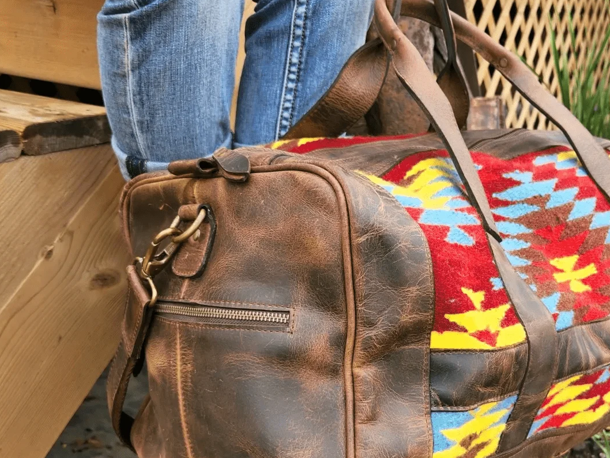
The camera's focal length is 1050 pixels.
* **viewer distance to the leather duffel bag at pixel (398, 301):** 705 millimetres
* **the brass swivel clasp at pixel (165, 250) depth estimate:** 763 millimetres
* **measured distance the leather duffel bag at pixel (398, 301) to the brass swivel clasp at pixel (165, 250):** 177 millimetres
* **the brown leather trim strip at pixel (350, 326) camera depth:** 700 millimetres
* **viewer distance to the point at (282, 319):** 716 millimetres
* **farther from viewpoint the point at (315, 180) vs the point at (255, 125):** the point at (255, 125)
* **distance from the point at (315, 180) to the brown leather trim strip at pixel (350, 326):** 100 millimetres
